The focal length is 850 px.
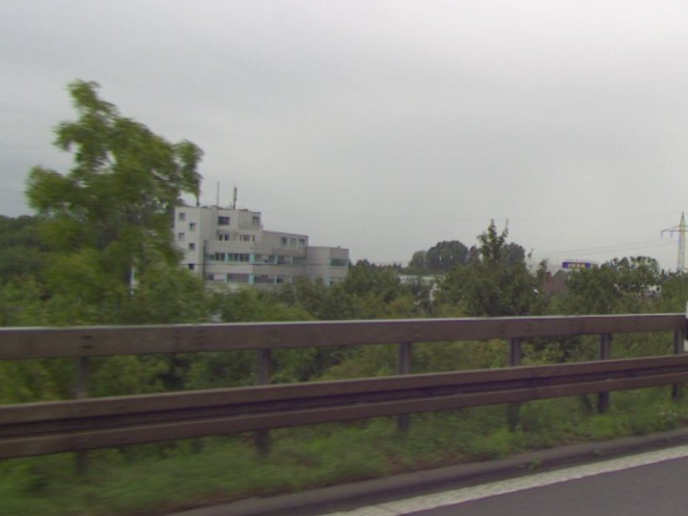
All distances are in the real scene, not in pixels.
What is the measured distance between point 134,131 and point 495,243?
406 inches

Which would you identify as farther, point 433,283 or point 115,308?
point 433,283

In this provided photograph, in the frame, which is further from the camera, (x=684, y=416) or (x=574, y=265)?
(x=574, y=265)

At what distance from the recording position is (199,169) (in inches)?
424

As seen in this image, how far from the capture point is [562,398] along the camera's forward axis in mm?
8765

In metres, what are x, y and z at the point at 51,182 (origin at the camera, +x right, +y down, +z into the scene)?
(-3.22, -0.80, 10.14)

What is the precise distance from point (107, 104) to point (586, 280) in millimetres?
33742

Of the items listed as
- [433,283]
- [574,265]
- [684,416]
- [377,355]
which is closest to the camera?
[684,416]

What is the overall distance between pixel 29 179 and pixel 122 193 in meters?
1.42

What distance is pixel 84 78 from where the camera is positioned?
31.9 feet

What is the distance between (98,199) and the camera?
9.85 m

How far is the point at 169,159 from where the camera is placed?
10.9 m

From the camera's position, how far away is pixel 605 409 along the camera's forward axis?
869 cm

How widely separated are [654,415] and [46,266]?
627cm

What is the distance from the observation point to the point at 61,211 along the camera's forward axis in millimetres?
9832

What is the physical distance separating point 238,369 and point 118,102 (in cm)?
366

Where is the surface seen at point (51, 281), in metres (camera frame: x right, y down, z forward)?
(-2.94, 0.24, 9.20)

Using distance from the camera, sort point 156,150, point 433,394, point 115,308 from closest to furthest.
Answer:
point 433,394
point 115,308
point 156,150

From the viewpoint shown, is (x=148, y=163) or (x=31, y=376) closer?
(x=31, y=376)

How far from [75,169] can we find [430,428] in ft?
17.9

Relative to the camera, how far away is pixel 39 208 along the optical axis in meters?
10.0

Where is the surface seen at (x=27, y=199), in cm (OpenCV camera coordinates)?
(-339, -61, 989)

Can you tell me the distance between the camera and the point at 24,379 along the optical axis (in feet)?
28.7
